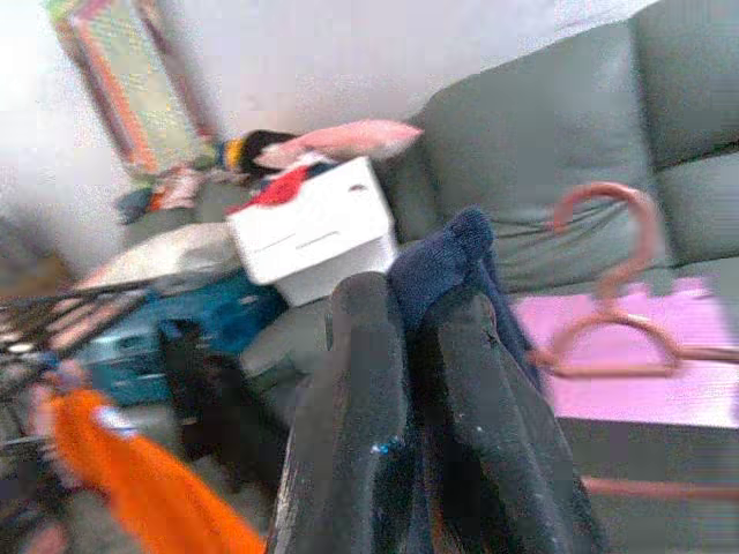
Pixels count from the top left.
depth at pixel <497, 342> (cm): 7.3
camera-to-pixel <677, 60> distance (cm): 95.8
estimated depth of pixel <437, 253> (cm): 8.9
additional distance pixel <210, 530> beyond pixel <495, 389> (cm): 58.8
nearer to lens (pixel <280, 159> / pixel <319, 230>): pixel <319, 230>
